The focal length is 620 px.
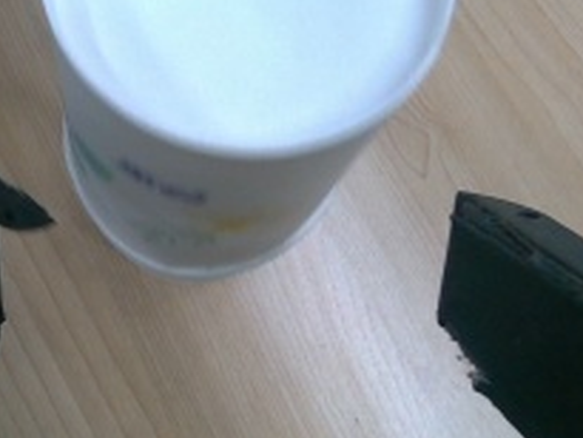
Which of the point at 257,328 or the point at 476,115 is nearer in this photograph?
the point at 257,328

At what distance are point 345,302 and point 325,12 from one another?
0.597 ft

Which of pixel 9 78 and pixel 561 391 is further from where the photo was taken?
pixel 9 78

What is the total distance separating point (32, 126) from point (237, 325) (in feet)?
0.396

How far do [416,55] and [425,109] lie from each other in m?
0.190

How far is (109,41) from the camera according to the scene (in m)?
0.086

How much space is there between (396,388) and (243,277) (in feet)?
0.247

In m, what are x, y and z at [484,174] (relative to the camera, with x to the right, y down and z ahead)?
(0.080, -0.019, 0.283)

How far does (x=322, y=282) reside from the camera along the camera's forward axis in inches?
10.37

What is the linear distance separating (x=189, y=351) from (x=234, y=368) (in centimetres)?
1.9

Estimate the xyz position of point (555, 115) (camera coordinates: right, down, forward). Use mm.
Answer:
(111, -45, 292)

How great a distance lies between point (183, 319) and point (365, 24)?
0.179m

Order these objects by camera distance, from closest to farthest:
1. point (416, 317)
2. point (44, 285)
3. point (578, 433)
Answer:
1. point (578, 433)
2. point (44, 285)
3. point (416, 317)

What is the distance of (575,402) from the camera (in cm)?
8.0

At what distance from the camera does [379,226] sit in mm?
271

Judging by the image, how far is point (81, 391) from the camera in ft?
0.786

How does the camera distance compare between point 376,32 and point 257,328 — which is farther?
point 257,328

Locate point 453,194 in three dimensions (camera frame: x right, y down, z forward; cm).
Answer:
(6.6, -1.1, 27.9)

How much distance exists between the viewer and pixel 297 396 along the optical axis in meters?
0.256

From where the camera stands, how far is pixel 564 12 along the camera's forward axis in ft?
0.981

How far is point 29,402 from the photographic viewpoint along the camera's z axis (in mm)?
235

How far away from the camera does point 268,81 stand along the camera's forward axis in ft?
0.299

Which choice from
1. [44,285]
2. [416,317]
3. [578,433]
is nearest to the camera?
[578,433]
